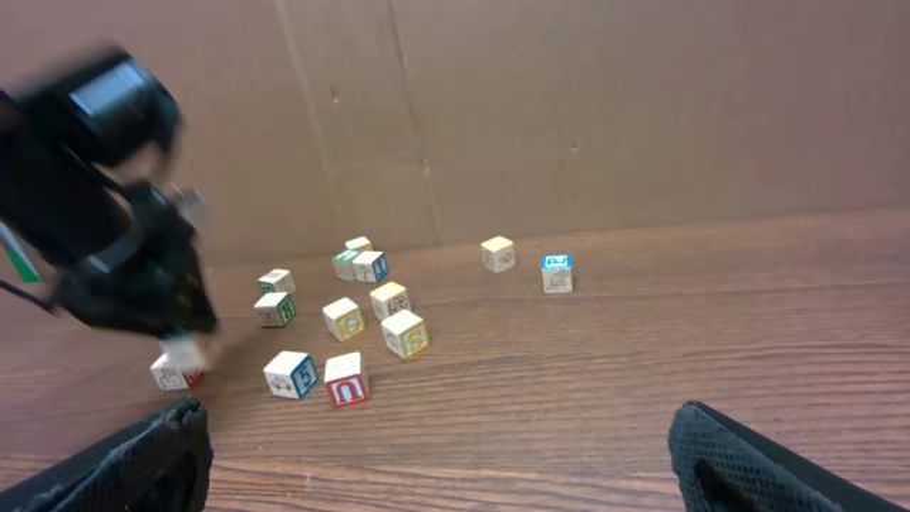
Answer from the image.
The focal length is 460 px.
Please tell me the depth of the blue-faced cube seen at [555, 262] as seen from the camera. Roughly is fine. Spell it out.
Forty-eight centimetres
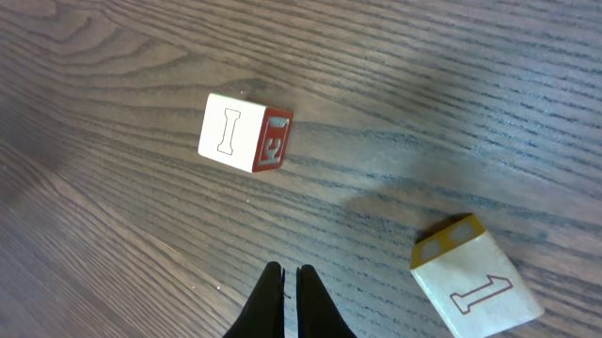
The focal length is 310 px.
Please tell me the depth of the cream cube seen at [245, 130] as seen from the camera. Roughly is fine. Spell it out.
Thirteen centimetres
